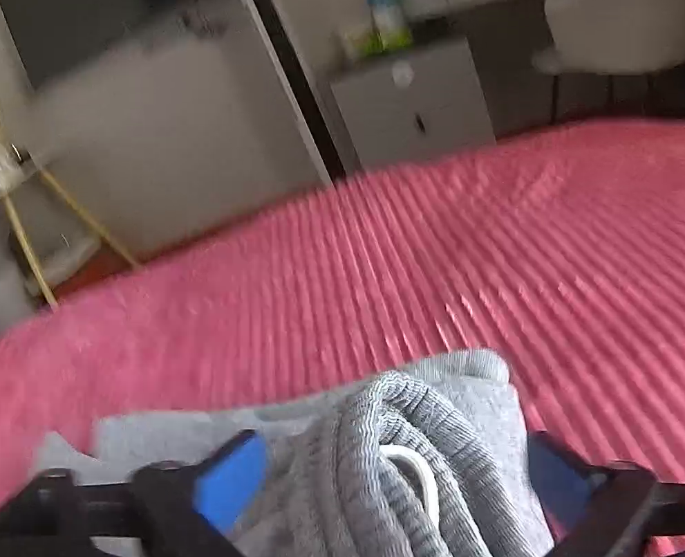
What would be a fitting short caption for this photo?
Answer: Gripper over folded clothing on a bed
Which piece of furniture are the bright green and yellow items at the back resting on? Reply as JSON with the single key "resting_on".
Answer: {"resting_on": "small grey cabinet"}
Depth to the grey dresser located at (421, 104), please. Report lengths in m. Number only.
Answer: 1.38
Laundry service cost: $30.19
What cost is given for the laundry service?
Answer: $30.19
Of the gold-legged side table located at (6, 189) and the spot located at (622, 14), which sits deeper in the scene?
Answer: gold-legged side table
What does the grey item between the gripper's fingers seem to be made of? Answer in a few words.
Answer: Soft knitted fabric
